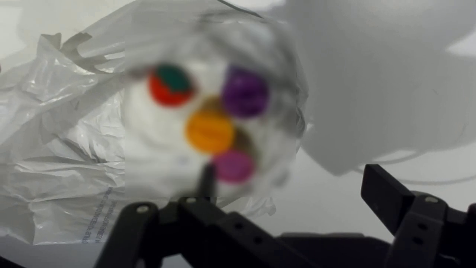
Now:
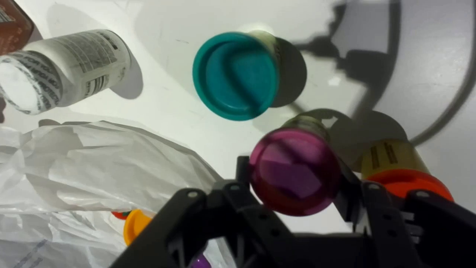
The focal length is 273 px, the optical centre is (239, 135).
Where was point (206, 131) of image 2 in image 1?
out of view
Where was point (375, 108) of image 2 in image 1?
out of view
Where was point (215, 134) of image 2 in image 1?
out of view
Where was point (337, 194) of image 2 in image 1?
on the gripper
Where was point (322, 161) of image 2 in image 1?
moved
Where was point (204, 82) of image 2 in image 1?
out of view
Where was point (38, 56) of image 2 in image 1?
out of view
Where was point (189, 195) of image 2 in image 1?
on the gripper
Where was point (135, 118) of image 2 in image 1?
out of view
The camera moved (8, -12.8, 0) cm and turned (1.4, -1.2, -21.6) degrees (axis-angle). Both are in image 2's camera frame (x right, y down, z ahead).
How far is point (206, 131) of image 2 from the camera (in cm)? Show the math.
In image 1: out of view, so can't triangulate
Depth ≈ 24.6 cm
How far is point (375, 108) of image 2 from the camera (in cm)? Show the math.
In image 1: out of view, so can't triangulate
Depth ≈ 18.9 cm
